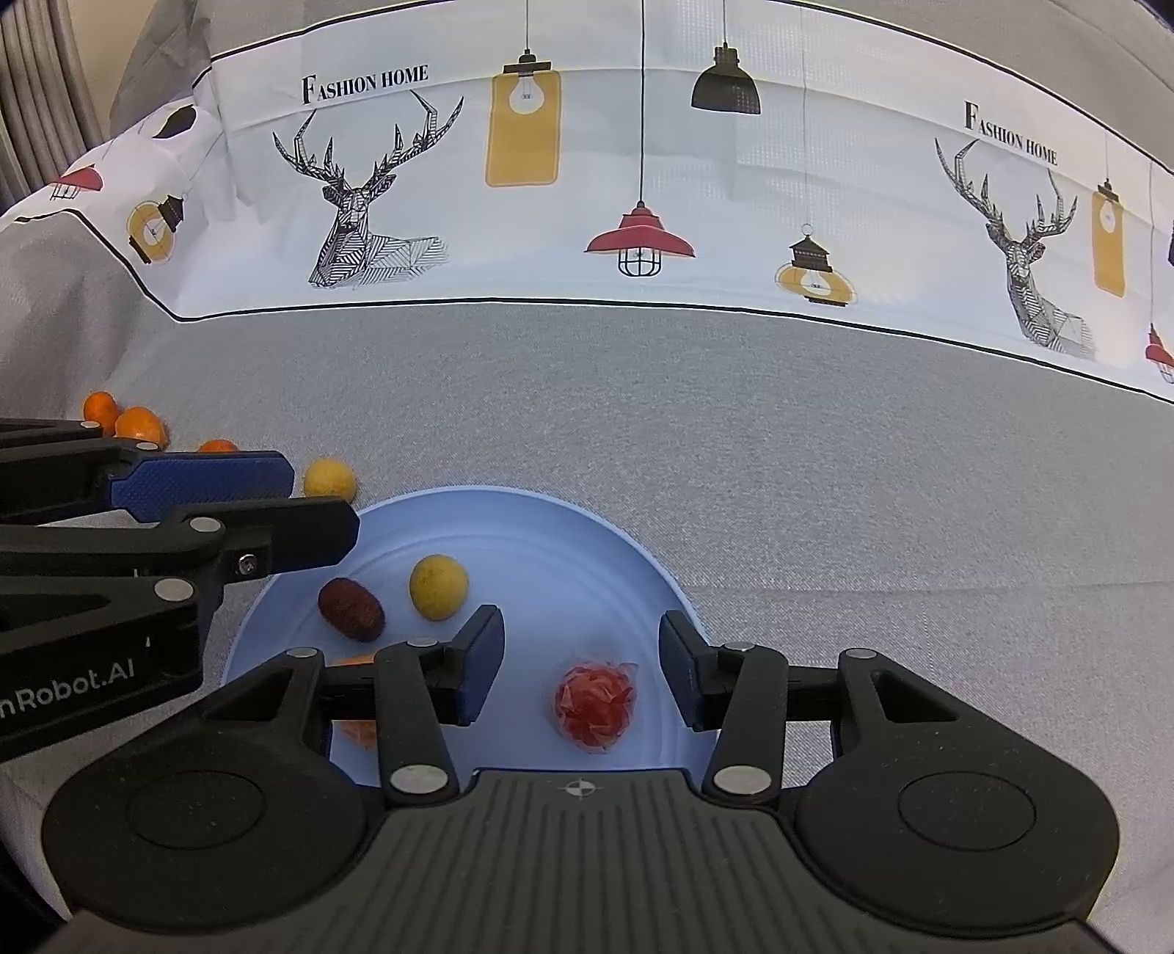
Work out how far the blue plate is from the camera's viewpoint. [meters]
0.23
